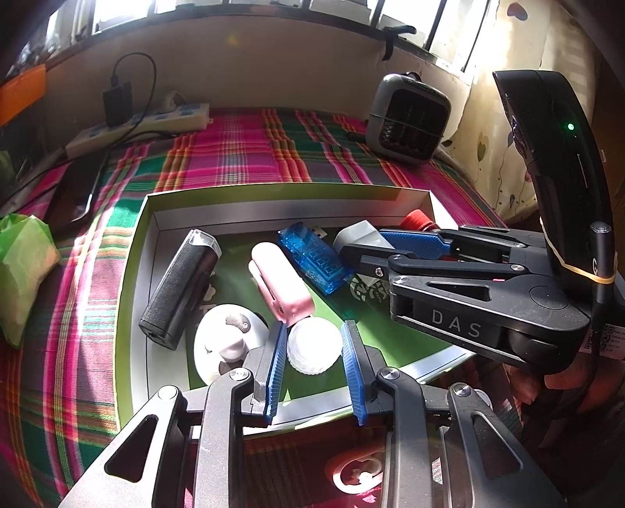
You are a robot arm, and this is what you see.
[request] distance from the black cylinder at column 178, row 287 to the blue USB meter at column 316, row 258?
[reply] 85 mm
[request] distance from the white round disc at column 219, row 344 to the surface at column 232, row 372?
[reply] 26 mm
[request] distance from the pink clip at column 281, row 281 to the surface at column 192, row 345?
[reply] 62 mm
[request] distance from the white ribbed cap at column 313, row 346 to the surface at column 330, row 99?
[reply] 473 mm
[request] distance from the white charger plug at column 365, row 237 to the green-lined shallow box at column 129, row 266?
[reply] 151 mm
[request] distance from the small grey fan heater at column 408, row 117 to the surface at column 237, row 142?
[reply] 237 mm
